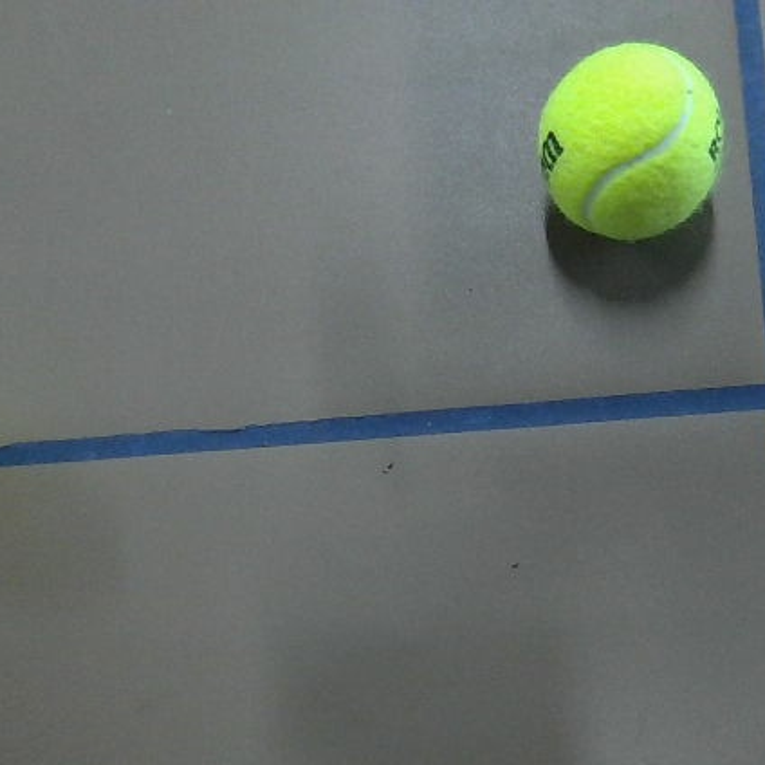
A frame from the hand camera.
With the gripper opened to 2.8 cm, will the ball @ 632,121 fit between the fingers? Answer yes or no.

no

